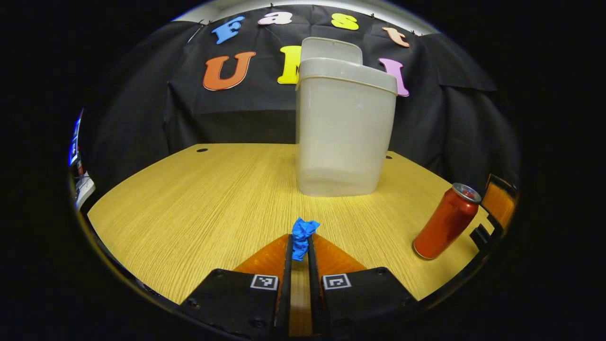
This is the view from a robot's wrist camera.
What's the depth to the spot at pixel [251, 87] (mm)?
592 mm

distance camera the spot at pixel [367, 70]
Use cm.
17.5 cm

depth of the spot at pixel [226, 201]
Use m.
0.255 m

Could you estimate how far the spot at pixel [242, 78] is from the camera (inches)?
22.6 in

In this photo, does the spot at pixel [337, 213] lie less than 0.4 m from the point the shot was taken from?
yes

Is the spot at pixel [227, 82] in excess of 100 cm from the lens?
no

